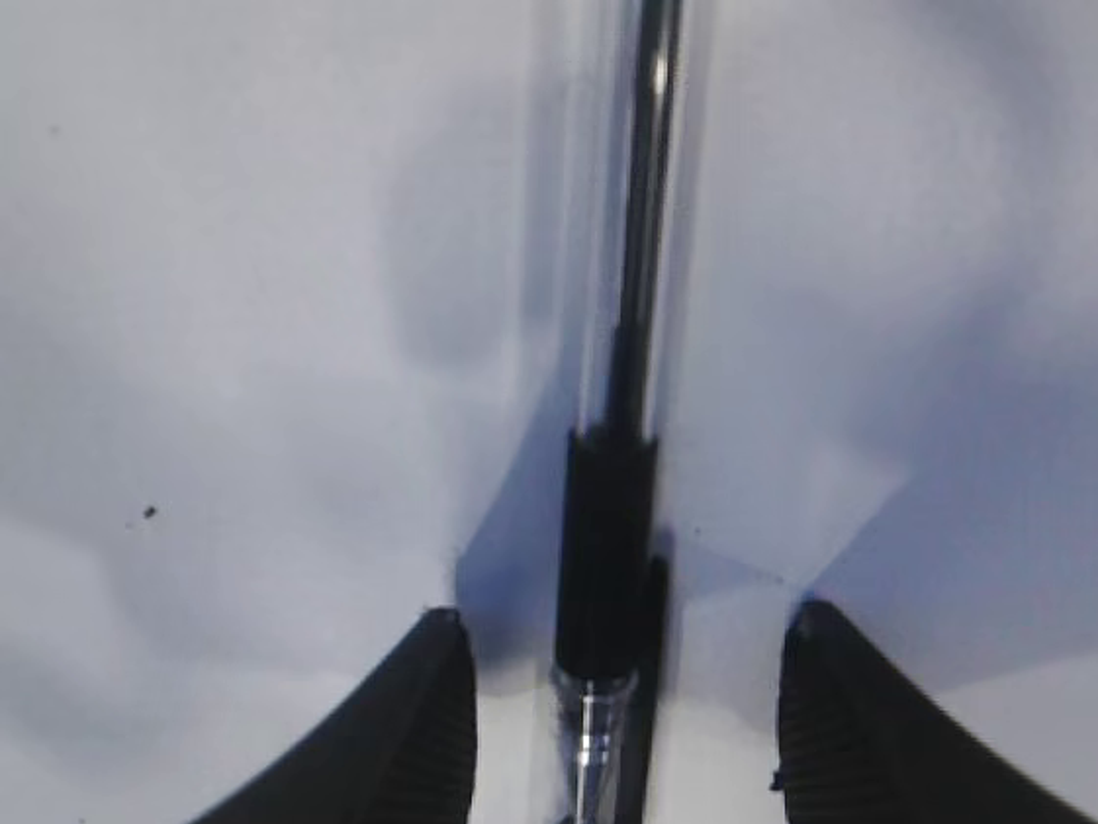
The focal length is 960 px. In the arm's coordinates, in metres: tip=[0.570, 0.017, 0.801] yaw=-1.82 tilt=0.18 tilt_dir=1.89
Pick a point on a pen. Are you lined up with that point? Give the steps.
Pen: at (607, 615)
Spot straight below the gripper: (620, 635)
Gap right in the picture ≈ -0.001 m
Gap up in the picture ≈ 0.009 m
Picture right, in the arm's axes = (cos(yaw), sin(yaw)) = (cos(-1.82), sin(-1.82)) = (-0.247, -0.969)
Picture up, in the arm's axes = (-sin(yaw), cos(yaw)) = (0.969, -0.247)
Move = gap right * picture right + gap up * picture up = -0.001 * (-0.247, -0.969) + 0.009 * (0.969, -0.247) = (0.009, -0.001) m
Goal = tip + move = (0.570, 0.017) + (0.009, -0.001) = (0.579, 0.016) m
Length of the move = sqrt(0.009^2 + (-0.001)^2) = 0.009 m
Lined up (within 0.02 m)? 0.009 < 0.02, so yes
